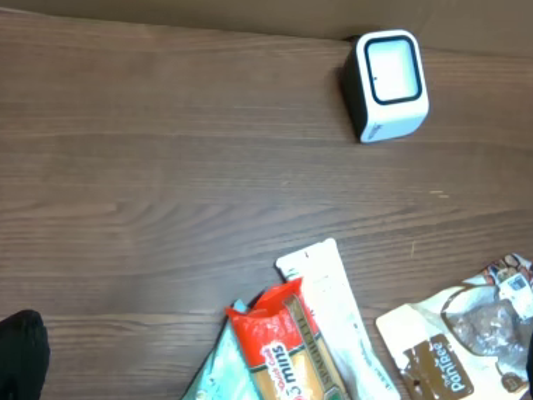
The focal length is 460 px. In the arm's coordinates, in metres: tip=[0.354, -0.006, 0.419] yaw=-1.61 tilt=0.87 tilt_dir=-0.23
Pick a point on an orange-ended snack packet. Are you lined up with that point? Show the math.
Orange-ended snack packet: pixel (296, 376)
Spot straight below the gripper: (190, 355)
Gap right in the picture ≈ 0.104 m
Gap up in the picture ≈ -0.019 m
Picture right, in the arm's axes = (cos(yaw), sin(yaw)) = (cos(-1.61), sin(-1.61)) = (-0.039, -0.999)
Picture up, in the arm's axes = (-sin(yaw), cos(yaw)) = (0.999, -0.039)
Move = gap right · picture right + gap up · picture up = 0.104 · (-0.039, -0.999) + (-0.019) · (0.999, -0.039) = (-0.023, -0.103) m
Target = tip + move = (0.354, -0.006) + (-0.023, -0.103) = (0.331, -0.109) m
Distance to move = √((-0.023)² + (-0.103)²) = 0.106 m
Lined up (within 0.02 m)? 0.106 ≥ 0.02, so no
